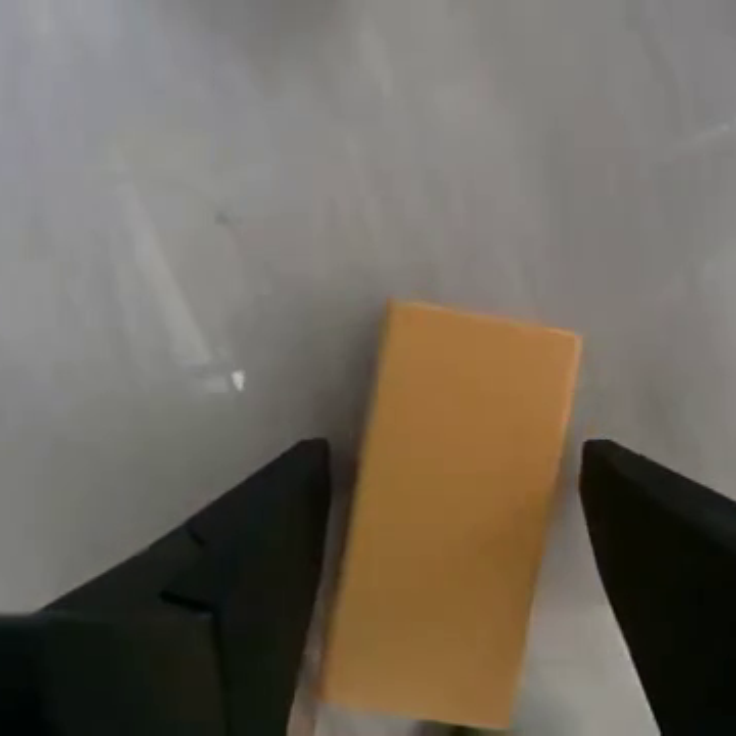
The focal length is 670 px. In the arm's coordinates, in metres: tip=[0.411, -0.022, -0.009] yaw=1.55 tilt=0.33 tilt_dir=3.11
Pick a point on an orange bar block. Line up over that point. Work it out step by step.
Orange bar block: at (454, 522)
Going straight down, the gripper lands at: (472, 479)
Offset right in the image ~ -0.004 m
Offset up in the image ~ -0.003 m
Image right, in the arm's axes = (cos(yaw), sin(yaw)) = (cos(1.55), sin(1.55)) = (0.021, 1.000)
Image up, in the arm's axes = (-sin(yaw), cos(yaw)) = (-1.000, 0.021)
Move = offset right * image right + offset up * image up = -0.004 * (0.021, 1.000) + (-0.003) * (-1.000, 0.021) = (0.003, -0.004) m
Goal = tip + move = (0.411, -0.022) + (0.003, -0.004) = (0.414, -0.026) m
Distance to move = sqrt(0.003**2 + (-0.004)**2) = 0.005 m
Lined up before moving (within 0.02 m)? 0.005 < 0.02, so yes
